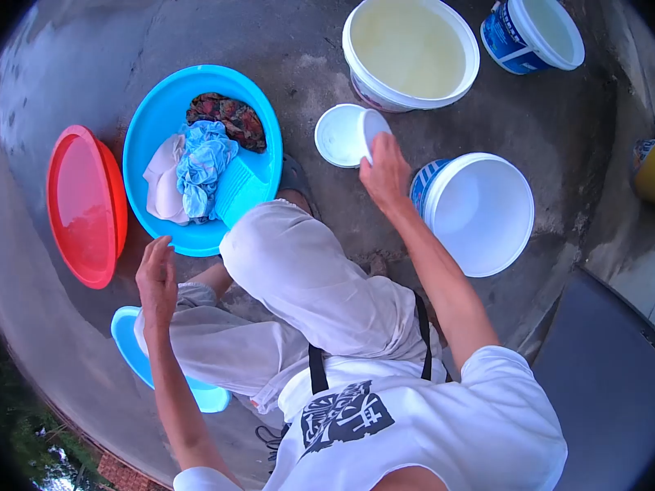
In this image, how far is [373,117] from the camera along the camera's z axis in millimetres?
438

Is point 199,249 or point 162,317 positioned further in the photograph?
point 199,249

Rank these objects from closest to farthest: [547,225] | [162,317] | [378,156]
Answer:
[162,317], [378,156], [547,225]

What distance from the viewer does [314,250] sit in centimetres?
32.1

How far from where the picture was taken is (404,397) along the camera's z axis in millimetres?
231

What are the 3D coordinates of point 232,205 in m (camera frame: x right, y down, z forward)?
(-0.238, -0.099, 0.593)

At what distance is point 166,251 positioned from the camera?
32.7 centimetres

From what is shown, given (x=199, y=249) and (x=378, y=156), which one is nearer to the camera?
(x=378, y=156)

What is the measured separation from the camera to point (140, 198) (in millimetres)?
564

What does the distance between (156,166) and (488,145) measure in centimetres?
97.2

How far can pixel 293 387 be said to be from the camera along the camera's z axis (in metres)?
0.41

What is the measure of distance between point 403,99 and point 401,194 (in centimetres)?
17.3

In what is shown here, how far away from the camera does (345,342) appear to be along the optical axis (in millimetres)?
368

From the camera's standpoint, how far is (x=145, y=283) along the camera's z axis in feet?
0.96

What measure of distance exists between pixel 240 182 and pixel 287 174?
14.1 cm

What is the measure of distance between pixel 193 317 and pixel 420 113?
2.421ft

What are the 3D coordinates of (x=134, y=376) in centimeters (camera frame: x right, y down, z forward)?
(-98.3, 65.9, 85.8)

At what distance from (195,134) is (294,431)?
693mm

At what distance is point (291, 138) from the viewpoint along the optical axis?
2.108 ft

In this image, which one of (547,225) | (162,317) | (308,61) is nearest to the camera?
(162,317)

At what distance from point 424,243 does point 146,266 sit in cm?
42.2

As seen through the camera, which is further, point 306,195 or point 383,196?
point 306,195

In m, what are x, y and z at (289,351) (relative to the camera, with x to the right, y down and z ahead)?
(-0.076, 0.207, 0.458)
